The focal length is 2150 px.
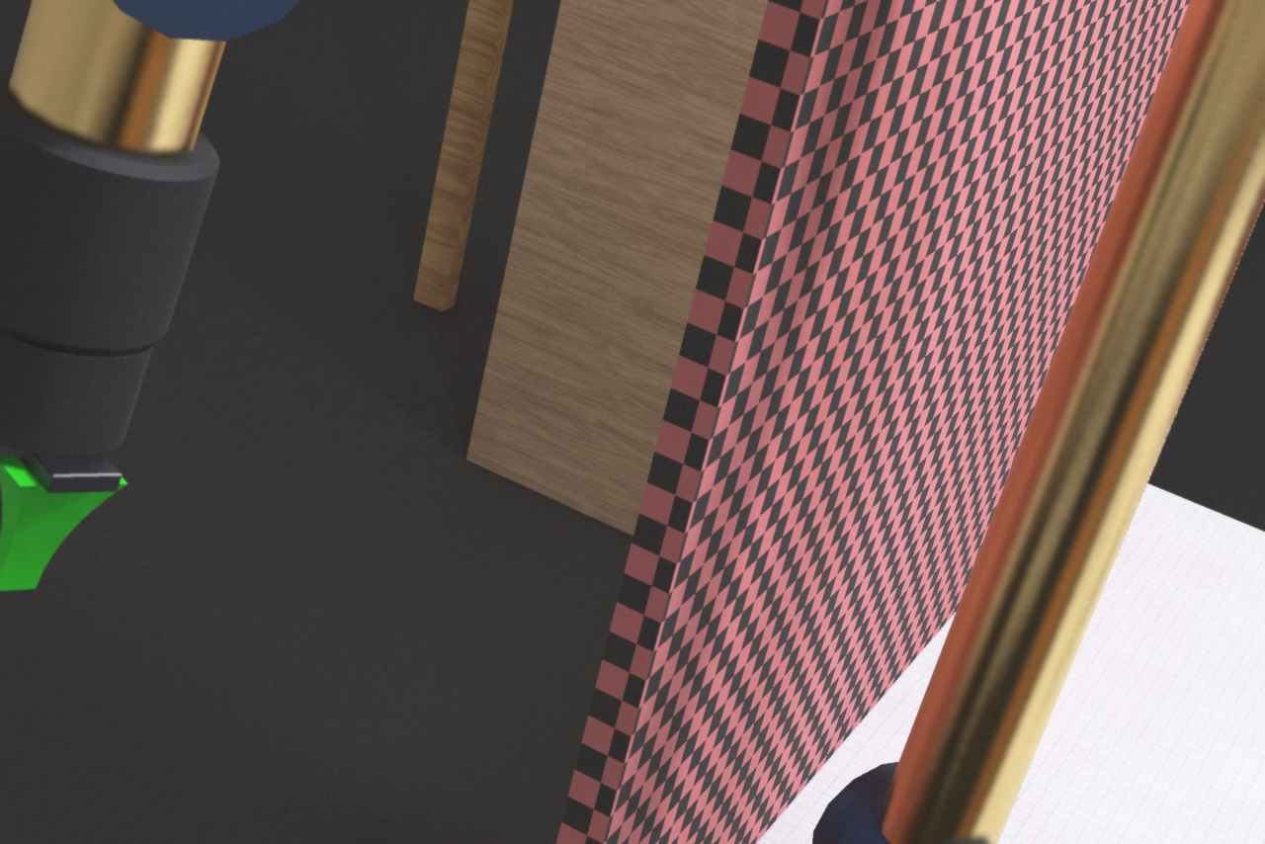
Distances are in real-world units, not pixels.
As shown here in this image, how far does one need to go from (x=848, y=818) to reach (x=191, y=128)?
476mm

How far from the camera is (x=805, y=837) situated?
1156 millimetres

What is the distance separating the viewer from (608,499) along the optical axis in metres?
2.740

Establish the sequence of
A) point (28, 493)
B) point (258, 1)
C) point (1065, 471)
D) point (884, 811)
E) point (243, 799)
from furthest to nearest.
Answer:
point (243, 799), point (884, 811), point (1065, 471), point (28, 493), point (258, 1)

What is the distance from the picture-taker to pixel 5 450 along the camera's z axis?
8.541 ft

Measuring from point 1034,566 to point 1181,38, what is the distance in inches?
8.25

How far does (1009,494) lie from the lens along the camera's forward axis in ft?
2.780

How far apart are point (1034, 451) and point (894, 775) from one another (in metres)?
0.166

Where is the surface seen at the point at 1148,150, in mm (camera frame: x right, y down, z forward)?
(187, -98, 782)

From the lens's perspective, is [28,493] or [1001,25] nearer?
[28,493]

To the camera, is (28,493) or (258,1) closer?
(258,1)

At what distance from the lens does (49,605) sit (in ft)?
7.674

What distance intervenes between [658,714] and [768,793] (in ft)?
0.849

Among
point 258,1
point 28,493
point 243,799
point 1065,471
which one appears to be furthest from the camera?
point 243,799

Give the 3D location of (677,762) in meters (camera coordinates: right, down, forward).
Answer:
(0.020, 0.148, 0.935)

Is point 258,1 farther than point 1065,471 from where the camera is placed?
No

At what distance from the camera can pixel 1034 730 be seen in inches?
34.49

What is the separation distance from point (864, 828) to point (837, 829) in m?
0.015

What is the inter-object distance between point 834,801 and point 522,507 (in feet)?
6.007

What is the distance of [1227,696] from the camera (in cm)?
138.7

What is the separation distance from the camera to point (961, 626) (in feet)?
2.856

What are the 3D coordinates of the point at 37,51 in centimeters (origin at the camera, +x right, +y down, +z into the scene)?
(-15.5, -9.6, 56.1)

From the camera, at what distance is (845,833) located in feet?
3.037
